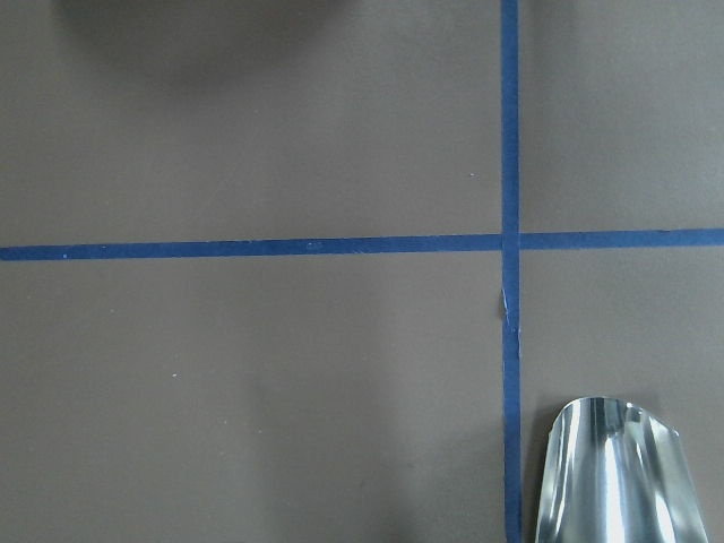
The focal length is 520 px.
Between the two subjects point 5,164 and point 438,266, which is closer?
point 438,266

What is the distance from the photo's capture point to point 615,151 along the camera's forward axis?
0.309 m

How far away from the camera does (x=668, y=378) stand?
1.019ft

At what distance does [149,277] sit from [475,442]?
0.763 ft

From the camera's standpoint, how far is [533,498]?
12.61 inches

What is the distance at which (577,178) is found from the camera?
312 millimetres

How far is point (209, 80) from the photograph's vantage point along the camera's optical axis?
33.2 centimetres

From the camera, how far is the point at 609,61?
0.308m

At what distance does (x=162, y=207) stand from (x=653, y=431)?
33.0 cm

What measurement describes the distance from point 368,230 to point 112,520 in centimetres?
25.8

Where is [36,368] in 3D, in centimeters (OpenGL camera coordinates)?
(-21.9, -6.6, -35.1)

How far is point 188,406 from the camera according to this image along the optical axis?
1.118 ft

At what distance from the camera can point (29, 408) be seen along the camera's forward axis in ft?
1.155

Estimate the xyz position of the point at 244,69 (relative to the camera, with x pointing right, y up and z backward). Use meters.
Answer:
(-0.075, 0.126, -0.330)

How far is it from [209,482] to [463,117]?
283 mm

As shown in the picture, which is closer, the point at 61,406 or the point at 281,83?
the point at 281,83

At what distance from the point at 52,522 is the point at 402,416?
0.249 m

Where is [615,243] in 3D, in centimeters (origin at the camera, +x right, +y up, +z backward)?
(15.0, 1.5, -31.1)

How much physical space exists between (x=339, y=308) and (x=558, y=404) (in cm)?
14.5

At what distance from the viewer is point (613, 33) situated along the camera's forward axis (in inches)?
12.09

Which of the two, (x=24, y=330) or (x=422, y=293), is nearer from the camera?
(x=422, y=293)
